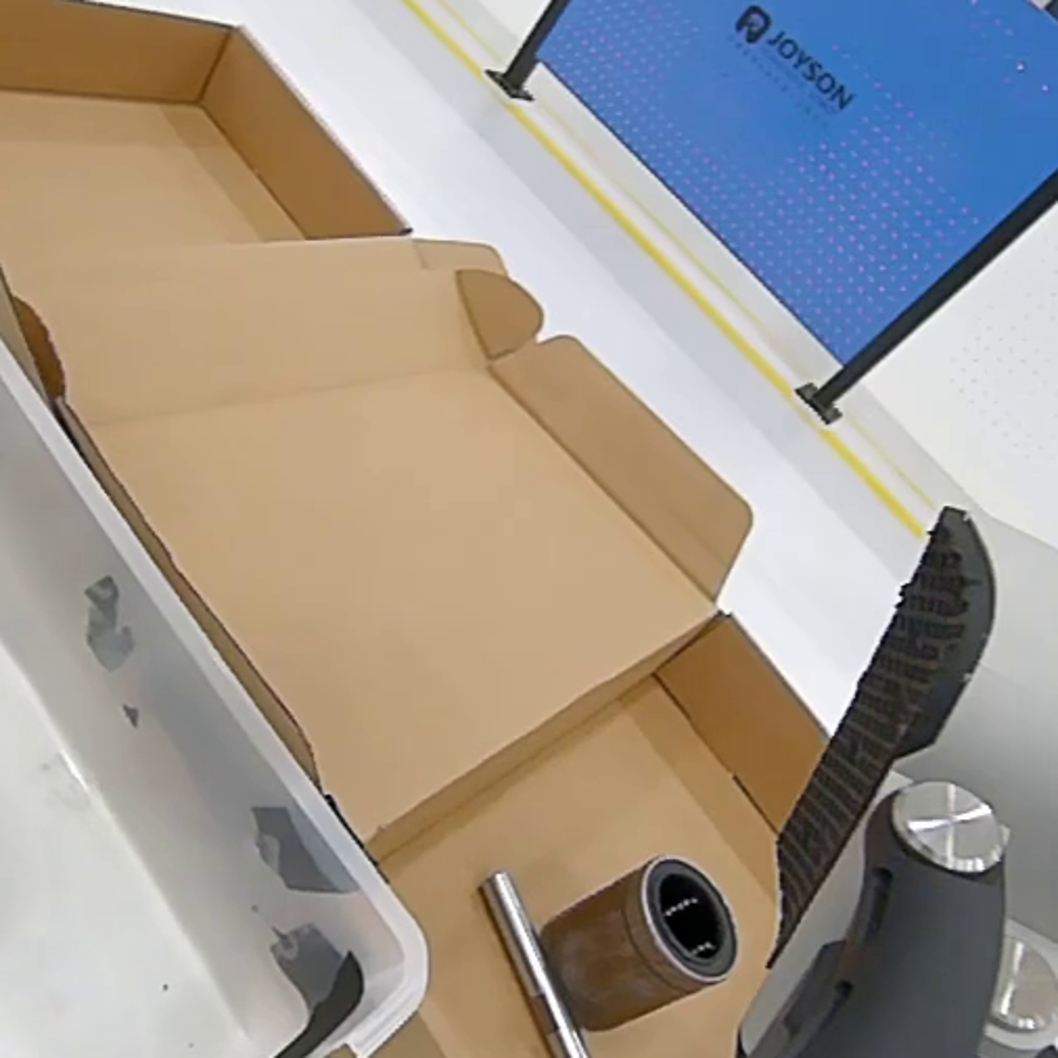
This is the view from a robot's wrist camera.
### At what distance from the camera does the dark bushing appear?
~38.3 centimeters.

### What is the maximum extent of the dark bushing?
~7.6 centimeters.

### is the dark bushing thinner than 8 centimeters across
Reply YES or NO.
YES.

